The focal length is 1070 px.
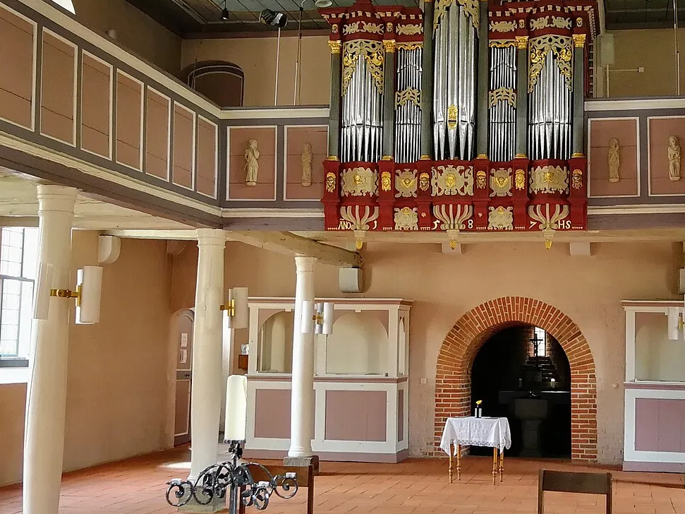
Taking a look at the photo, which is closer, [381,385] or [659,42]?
[659,42]

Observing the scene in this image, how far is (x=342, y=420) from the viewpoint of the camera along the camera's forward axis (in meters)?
16.4

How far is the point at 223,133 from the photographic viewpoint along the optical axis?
11490mm

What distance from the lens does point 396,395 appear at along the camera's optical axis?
16194 mm

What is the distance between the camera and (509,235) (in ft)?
38.4

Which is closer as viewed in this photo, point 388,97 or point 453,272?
point 388,97

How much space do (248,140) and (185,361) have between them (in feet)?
27.0

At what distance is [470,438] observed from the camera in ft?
45.4

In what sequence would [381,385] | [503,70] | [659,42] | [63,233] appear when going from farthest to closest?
[381,385] → [659,42] → [503,70] → [63,233]

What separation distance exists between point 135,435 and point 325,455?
118 inches

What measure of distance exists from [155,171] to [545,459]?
30.7ft

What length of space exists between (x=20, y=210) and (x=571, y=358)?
29.1 ft

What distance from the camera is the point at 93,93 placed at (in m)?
8.88

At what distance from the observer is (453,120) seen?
10438 millimetres

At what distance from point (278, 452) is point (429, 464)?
239 cm

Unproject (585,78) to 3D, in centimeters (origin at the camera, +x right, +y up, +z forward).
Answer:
(241, 178, 1044)

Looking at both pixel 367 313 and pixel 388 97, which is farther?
pixel 367 313

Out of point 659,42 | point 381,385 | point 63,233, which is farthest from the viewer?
point 381,385

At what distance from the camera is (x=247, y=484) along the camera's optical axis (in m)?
4.88

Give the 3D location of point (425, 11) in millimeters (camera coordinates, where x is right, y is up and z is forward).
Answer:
(825, 2441, 10605)

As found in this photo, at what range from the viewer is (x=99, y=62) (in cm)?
898

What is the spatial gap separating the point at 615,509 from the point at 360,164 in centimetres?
471

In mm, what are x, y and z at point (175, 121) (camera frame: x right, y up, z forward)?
(-1583, 1301, 10449)
